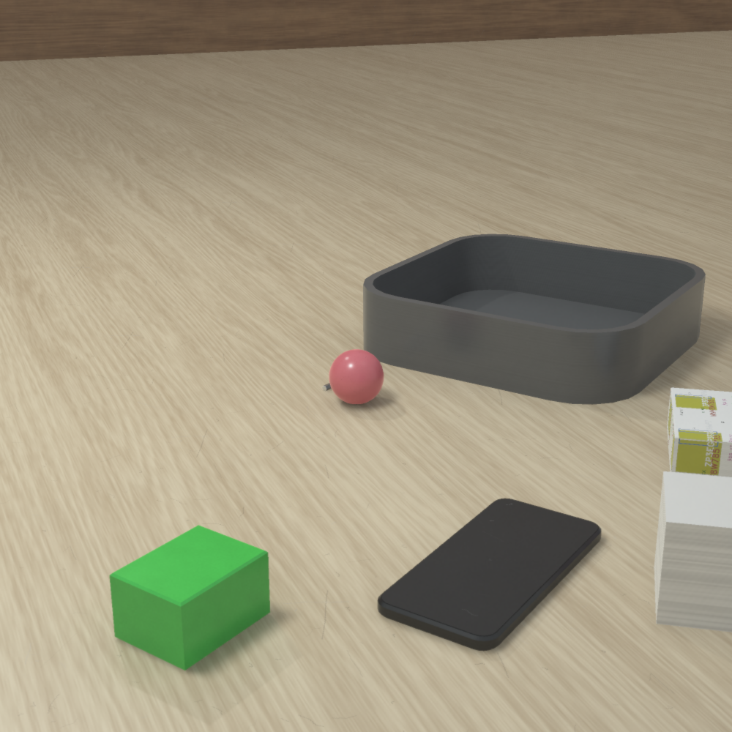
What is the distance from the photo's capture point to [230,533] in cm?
67.5

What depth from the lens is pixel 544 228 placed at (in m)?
1.347

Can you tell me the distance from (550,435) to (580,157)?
1.031 m

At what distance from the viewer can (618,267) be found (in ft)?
3.427

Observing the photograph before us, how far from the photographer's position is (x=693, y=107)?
2231 millimetres

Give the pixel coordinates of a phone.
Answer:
[490, 573]

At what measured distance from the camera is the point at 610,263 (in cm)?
104.7

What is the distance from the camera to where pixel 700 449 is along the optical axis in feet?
2.385

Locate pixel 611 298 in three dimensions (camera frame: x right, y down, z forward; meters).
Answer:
(0.220, -0.061, 1.057)

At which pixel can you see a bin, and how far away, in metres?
(538, 296), 1.092 metres

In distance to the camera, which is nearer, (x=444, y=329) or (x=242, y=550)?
(x=242, y=550)

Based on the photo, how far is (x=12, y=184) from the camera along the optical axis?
1.574m

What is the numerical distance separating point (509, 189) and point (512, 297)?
485 mm

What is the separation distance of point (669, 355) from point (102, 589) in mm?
500

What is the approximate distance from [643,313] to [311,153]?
85.8 centimetres

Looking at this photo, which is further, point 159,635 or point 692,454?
point 692,454

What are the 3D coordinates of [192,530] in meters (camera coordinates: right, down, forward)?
(-0.089, 0.084, 0.603)

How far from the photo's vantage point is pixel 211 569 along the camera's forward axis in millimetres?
566

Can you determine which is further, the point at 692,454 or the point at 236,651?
the point at 692,454
